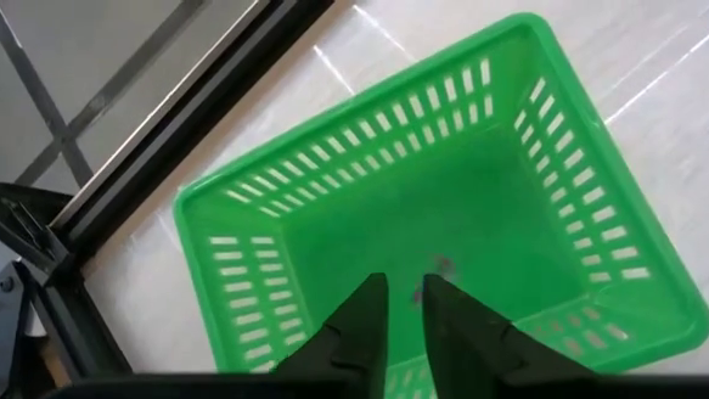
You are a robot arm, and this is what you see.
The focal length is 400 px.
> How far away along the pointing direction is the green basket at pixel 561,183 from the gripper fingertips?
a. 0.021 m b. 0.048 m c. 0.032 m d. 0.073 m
b
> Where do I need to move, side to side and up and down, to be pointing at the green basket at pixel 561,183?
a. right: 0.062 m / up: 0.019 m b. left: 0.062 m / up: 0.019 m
a
